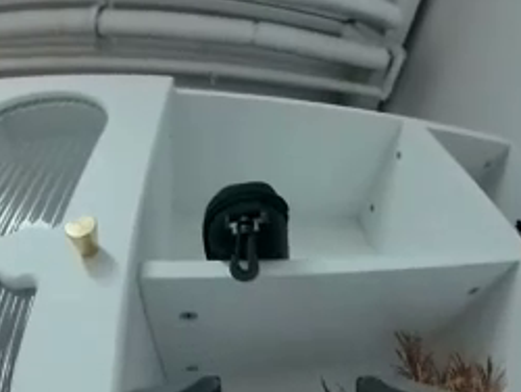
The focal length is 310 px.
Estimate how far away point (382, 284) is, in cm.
27.1
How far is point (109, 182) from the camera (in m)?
0.23
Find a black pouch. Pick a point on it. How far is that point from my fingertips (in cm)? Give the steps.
Where the fingertips would meet: pixel (305, 370), depth ≈ 11.0 cm
Black pouch: pixel (246, 224), depth ≈ 20.2 cm
Ahead = object depth - fingertip depth = 20.2 - 11.0 = 9.2 cm
Right of the fingertips ≈ -3.2 cm
Down from the fingertips ≈ -5.4 cm
Straight-line distance = √(ahead² + right² + down²) = √(9.2² + (-3.2)² + (-5.4)²) = 11.1 cm
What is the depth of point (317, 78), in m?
1.08
